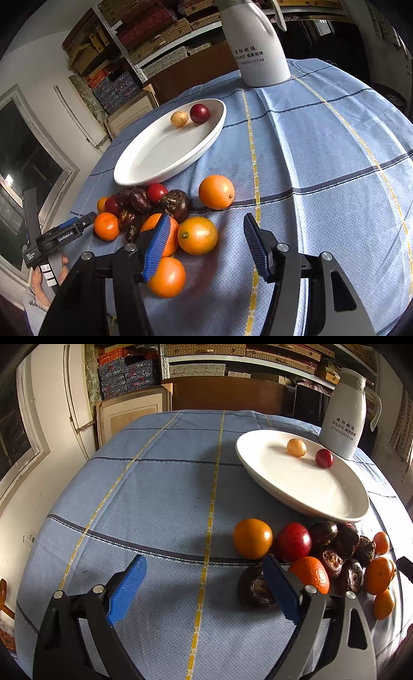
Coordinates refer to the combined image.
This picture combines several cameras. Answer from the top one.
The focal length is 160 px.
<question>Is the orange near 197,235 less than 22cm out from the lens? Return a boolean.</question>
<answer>True</answer>
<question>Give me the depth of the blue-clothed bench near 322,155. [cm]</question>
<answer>Roughly 15.0cm.</answer>
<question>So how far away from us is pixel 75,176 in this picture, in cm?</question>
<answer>Roughly 102.6cm.</answer>
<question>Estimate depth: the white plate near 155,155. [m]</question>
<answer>Roughly 0.317m.</answer>
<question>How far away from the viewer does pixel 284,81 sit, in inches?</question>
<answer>Roughly 12.6in.</answer>
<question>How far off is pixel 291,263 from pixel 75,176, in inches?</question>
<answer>Roughly 60.3in.</answer>
